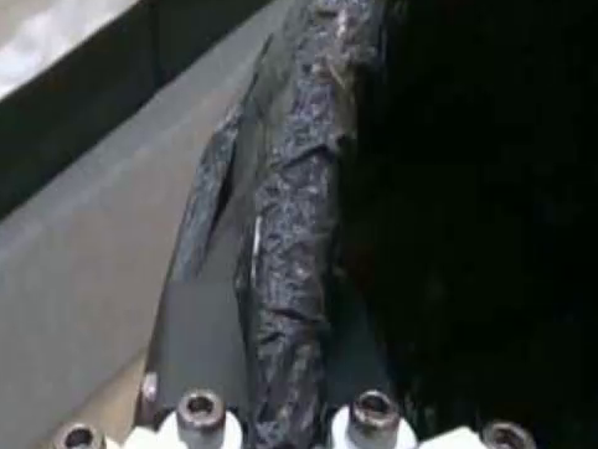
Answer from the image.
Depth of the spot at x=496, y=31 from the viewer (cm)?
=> 18.2 cm
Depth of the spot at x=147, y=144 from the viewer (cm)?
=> 54.1 cm
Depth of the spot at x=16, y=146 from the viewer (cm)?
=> 42.4 cm
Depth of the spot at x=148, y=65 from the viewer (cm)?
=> 54.2 cm
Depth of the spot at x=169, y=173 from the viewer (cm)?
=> 57.5 cm
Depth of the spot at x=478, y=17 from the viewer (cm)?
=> 17.5 cm
